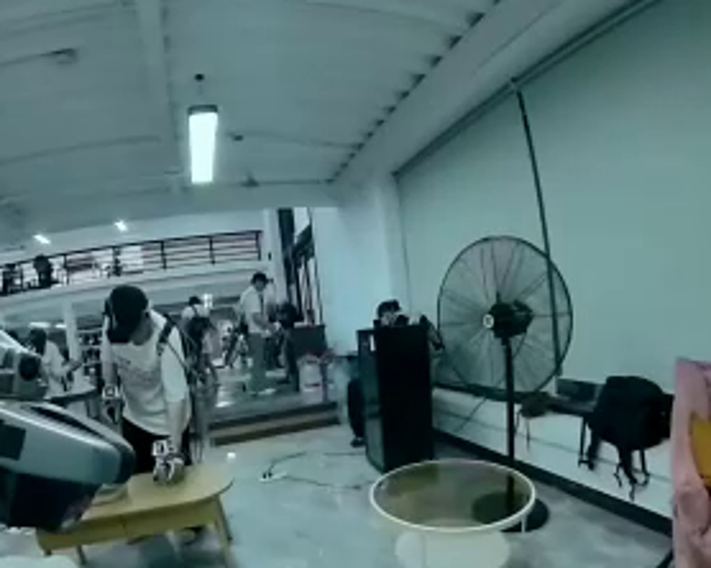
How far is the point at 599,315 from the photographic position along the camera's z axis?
6.890 ft

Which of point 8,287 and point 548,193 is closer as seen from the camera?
point 548,193

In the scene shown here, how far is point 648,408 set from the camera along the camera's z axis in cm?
158.4

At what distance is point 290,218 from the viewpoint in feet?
18.395

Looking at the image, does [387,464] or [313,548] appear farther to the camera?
[387,464]

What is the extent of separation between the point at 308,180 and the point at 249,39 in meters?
2.540

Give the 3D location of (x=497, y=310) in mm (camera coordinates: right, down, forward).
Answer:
(700, 113, 1869)

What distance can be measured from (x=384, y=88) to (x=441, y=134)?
0.602 meters

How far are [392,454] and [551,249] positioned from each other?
68.64 inches

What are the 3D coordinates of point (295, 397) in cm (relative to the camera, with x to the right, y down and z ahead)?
(-74.6, 139.7, 457.2)

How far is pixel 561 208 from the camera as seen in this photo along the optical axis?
92.59 inches

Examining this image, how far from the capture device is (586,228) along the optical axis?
2.191 meters

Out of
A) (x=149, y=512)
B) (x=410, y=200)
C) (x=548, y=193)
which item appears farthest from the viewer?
(x=410, y=200)

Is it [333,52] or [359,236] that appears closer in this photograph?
[333,52]

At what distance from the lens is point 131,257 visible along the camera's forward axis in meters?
4.882

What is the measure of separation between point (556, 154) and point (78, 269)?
5.448 m

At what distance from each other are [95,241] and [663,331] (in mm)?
5941

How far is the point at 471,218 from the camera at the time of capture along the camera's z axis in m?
3.158

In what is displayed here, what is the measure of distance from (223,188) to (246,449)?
295.7 centimetres

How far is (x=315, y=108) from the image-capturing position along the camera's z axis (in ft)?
10.916

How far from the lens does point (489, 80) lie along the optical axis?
2.599m

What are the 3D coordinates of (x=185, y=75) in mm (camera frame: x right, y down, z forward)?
(-1108, -1484, 2476)

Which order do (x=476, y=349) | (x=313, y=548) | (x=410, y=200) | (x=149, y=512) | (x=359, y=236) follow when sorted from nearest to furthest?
(x=149, y=512) → (x=313, y=548) → (x=476, y=349) → (x=410, y=200) → (x=359, y=236)
